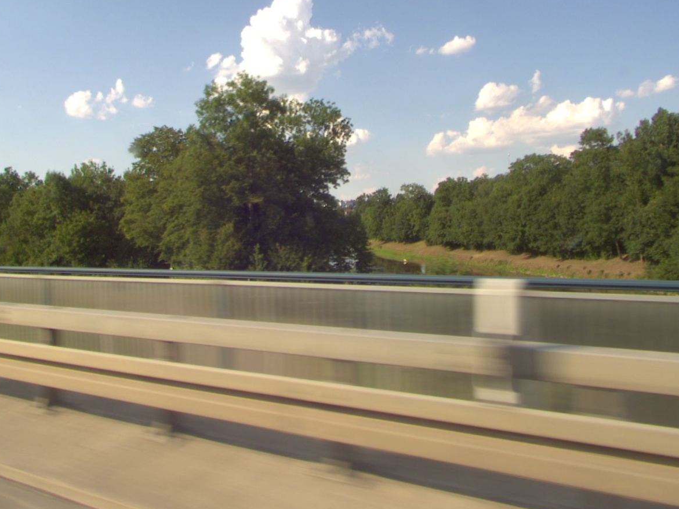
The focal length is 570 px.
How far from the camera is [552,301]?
12.4 feet

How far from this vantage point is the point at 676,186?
3325 inches

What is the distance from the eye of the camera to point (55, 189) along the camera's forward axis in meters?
66.6

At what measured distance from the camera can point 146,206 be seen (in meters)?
55.3

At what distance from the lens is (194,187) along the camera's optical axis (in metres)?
44.3

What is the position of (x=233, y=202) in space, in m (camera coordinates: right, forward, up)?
(-8.63, 45.17, 4.06)

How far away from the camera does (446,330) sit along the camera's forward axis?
13.1 feet

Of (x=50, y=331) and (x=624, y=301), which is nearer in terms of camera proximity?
(x=624, y=301)

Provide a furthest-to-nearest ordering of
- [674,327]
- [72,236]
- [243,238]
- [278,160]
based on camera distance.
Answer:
[72,236], [278,160], [243,238], [674,327]

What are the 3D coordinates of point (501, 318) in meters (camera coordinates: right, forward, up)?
(0.75, 2.86, -0.29)

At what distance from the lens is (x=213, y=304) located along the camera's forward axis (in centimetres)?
484

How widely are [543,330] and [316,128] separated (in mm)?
65187

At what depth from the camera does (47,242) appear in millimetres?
69006

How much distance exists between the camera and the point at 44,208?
68.5 metres

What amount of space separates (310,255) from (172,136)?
71.2 ft

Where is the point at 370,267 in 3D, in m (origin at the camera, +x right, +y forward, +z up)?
(3.32, 66.35, -1.41)

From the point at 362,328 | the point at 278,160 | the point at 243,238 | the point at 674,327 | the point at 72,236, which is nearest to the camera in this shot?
the point at 674,327

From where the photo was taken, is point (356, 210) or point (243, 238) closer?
point (243, 238)

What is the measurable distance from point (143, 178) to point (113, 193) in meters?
11.7

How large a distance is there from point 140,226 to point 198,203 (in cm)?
1033

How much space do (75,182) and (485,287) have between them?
254ft

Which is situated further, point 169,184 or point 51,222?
point 51,222

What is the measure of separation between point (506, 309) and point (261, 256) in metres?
40.6
